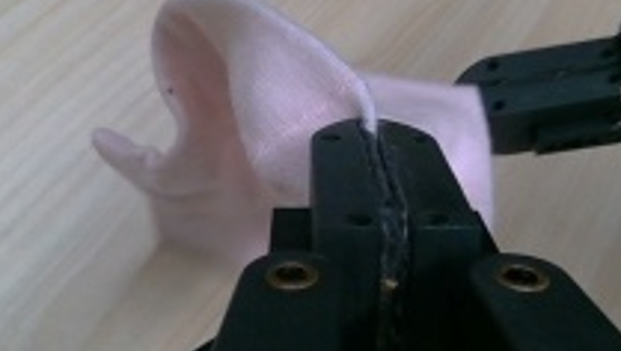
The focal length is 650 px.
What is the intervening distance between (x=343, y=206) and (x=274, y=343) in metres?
0.026

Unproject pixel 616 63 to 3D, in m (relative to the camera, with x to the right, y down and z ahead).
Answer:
(0.075, -0.027, 0.156)

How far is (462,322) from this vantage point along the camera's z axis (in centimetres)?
7.6

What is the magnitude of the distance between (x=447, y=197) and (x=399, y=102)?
2.44 inches

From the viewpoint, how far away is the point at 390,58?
0.957ft

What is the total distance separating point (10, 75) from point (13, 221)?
5.9 centimetres

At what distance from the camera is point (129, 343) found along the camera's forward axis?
218mm

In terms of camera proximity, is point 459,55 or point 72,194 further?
point 459,55

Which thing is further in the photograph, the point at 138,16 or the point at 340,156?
the point at 138,16

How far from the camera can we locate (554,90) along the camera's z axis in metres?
0.155

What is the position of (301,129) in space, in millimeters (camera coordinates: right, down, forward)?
(-2, -9, 127)

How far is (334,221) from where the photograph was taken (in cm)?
8.0

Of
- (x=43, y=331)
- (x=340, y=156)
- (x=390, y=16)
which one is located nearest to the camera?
(x=340, y=156)

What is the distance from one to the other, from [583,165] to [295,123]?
210mm

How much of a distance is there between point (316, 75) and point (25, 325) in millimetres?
147

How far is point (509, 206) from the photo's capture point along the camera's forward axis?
275mm

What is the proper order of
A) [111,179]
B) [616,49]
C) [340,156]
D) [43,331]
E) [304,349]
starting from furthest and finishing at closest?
1. [111,179]
2. [43,331]
3. [616,49]
4. [340,156]
5. [304,349]

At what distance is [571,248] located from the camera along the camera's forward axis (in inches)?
10.80

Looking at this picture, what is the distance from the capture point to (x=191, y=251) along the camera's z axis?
9.26 inches

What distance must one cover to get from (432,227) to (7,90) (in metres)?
0.214

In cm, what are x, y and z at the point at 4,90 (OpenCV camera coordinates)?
(-11.6, -3.2, 24.3)

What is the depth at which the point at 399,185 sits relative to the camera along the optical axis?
0.087 meters

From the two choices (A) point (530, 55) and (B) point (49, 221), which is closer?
(A) point (530, 55)
